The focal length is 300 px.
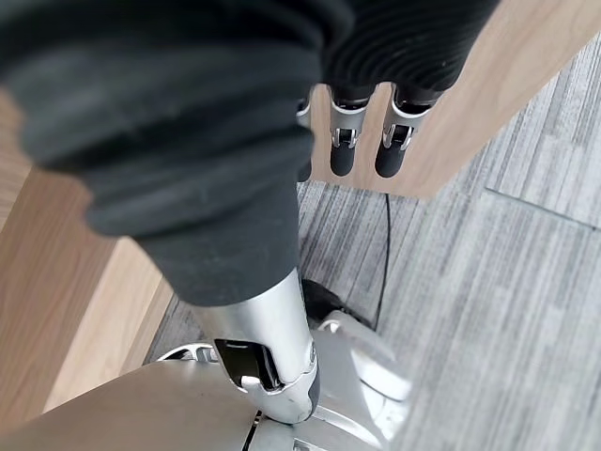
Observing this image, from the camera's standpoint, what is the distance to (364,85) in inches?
3.09

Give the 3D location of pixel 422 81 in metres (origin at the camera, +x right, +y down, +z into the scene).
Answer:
(0.039, -0.045, 0.084)

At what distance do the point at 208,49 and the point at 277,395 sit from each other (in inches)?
3.35

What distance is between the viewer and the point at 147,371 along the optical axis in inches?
6.73

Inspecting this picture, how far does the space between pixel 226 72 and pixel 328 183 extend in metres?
0.581

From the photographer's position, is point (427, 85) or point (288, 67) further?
point (427, 85)

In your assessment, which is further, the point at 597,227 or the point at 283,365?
the point at 597,227

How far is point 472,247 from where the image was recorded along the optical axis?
58.5cm

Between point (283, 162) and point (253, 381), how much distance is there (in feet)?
0.189

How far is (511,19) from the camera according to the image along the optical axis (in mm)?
207

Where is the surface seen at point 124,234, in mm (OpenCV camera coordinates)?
(-29, -1, 53)

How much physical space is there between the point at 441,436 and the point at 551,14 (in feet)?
2.102

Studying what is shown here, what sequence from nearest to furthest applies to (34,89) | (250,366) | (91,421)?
(34,89) < (250,366) < (91,421)

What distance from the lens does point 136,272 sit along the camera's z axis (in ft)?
1.798

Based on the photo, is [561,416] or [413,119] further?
[561,416]

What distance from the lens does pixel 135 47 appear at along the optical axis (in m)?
0.044

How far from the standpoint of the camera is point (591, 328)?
551 mm

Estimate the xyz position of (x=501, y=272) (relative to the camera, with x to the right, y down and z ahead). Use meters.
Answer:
(0.419, 0.063, 0.576)

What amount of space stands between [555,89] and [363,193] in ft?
1.469

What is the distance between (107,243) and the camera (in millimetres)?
555

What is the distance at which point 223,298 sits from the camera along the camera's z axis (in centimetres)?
6.5

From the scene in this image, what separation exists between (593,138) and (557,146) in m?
0.078

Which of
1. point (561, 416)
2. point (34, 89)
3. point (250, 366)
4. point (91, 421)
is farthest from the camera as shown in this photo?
point (561, 416)
